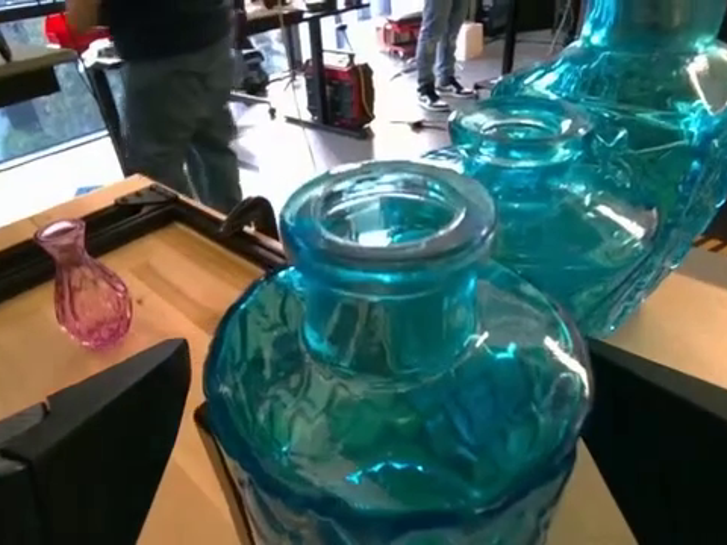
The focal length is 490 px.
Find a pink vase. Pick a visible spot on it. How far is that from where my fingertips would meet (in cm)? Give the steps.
Where the fingertips would meet: pixel (377, 355), depth ≈ 10.9 cm
Pink vase: pixel (88, 288), depth ≈ 40.3 cm
Forward = object depth - fingertip depth = 40.3 - 10.9 = 29.4 cm
Right of the fingertips ≈ -20.9 cm
Down from the fingertips ≈ -0.5 cm
Total distance = √(forward² + right² + down²) = √(29.4² + (-20.9)² + (-0.5)²) = 36.1 cm
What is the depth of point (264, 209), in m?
0.57
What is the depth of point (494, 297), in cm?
8.7
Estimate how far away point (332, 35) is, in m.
3.42
